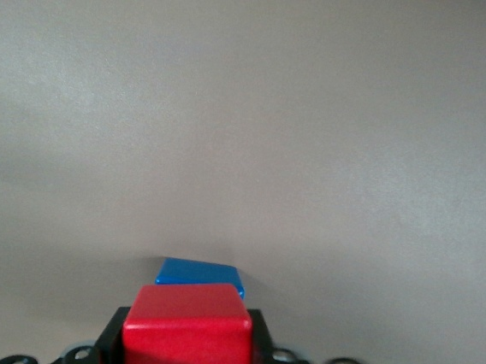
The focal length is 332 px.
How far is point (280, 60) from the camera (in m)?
0.220
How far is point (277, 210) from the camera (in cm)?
22.6
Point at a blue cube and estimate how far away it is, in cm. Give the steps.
Position in the image: (200, 276)
Edge pixels: (160, 269), (242, 283)
Apparent size = √((242 − 160)² + (283 − 269)²) = 83 px
Actual size ≈ 5.0 cm
Distance from the camera = focal length × actual size ÷ apparent size = 332 × 5.0 ÷ 83 = 20.0 cm
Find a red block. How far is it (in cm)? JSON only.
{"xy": [187, 341], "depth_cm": 13.1}
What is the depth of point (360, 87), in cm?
22.3
